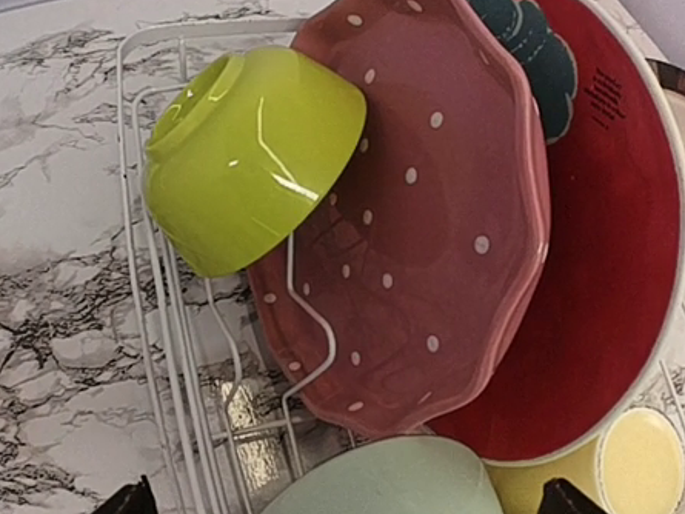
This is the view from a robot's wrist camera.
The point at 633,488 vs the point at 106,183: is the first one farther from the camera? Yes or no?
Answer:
no
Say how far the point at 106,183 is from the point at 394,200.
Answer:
20.9 cm or so.
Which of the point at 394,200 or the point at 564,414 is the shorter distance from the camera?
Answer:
Going with the point at 564,414.
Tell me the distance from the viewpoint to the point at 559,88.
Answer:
It's 17.2 cm away.
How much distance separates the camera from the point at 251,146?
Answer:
The point at 251,146 sits about 18.4 cm away.
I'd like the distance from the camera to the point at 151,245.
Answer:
Maybe 30.3 cm.
